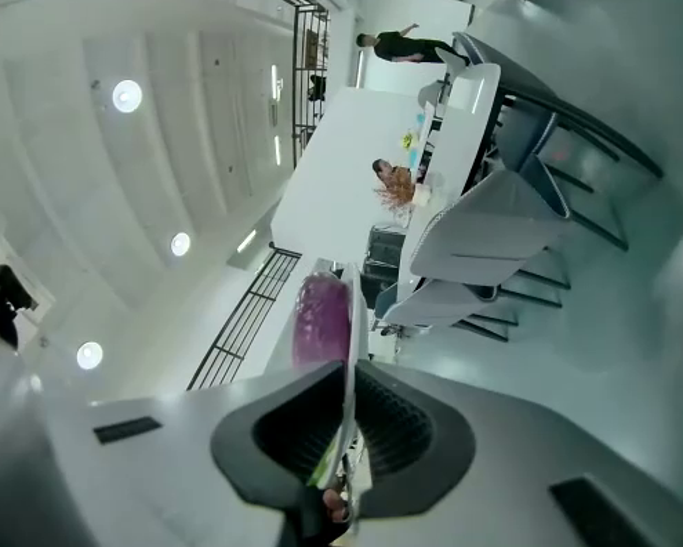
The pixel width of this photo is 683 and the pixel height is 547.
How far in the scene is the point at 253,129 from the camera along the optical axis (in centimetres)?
630.0

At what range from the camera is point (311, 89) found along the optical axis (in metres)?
4.215

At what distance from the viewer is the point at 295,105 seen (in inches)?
184.30

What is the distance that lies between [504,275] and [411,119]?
11.073ft

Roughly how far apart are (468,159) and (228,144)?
25.185 feet

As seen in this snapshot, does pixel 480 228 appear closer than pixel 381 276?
Yes

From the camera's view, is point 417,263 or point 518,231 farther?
point 417,263

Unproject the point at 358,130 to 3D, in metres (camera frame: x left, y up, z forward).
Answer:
(-0.277, 2.528, 3.226)

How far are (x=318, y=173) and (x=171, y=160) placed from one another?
4.060m

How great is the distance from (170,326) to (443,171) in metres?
6.105

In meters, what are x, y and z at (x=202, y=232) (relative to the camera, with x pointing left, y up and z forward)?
(4.716, 1.327, 6.272)

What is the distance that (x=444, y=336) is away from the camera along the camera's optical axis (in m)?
2.104

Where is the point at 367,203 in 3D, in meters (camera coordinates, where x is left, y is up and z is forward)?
(-0.551, 1.479, 4.251)

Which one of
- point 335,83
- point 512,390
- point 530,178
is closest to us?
point 530,178

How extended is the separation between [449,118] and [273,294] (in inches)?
205.02

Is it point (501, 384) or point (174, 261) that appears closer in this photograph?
point (501, 384)

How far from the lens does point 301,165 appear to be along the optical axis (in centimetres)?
405.6

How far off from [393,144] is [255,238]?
543.2 cm

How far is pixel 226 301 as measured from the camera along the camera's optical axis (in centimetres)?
499.6

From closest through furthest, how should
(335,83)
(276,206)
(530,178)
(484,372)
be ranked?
(530,178), (484,372), (335,83), (276,206)

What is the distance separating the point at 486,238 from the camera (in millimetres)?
488

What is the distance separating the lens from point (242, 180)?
7058mm

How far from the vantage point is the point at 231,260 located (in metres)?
6.109
